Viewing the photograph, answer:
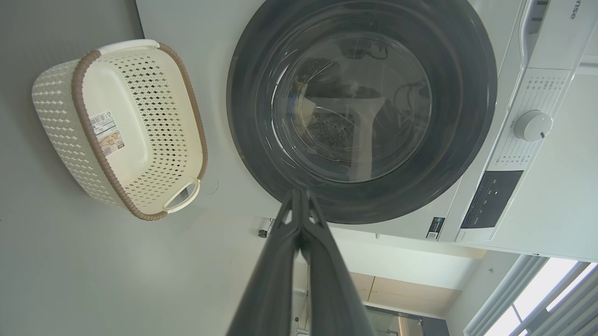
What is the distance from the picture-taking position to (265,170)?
1.641 ft

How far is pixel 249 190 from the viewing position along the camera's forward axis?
1.853 feet

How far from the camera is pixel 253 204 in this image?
0.583 m
